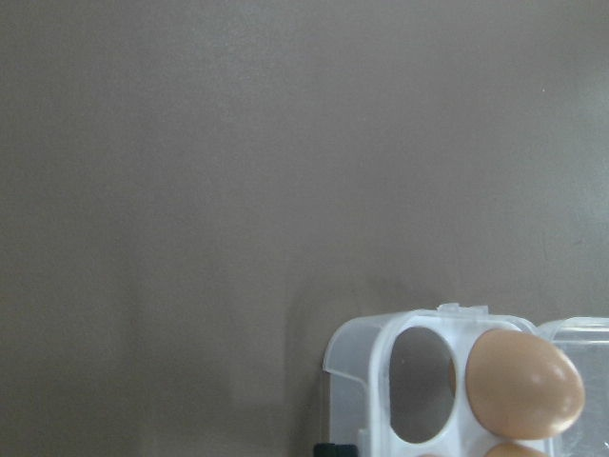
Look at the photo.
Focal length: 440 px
Of pixel column 472, row 48 and pixel column 272, row 327, the one in front from the camera's view is pixel column 272, row 327.
Between pixel column 300, row 328 and pixel column 540, row 89, the one closer to the camera is pixel column 300, row 328.
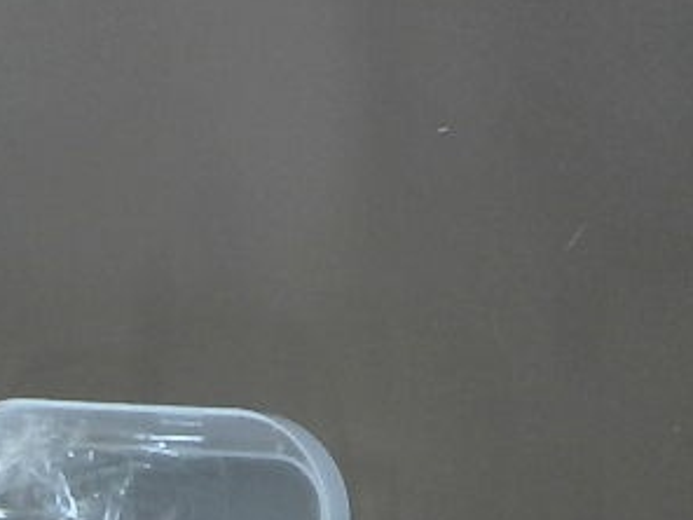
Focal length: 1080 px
Of pixel column 293, row 99 and pixel column 614, row 455, the one in front from the camera's view is pixel column 614, row 455.
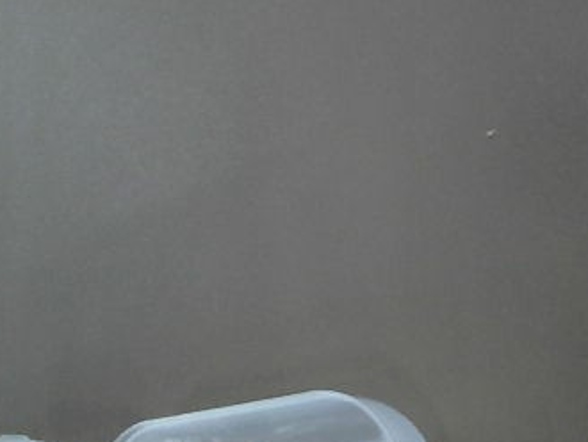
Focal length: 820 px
Of pixel column 31, row 282 and pixel column 563, row 70, the one in front from the camera's view is pixel column 563, row 70.
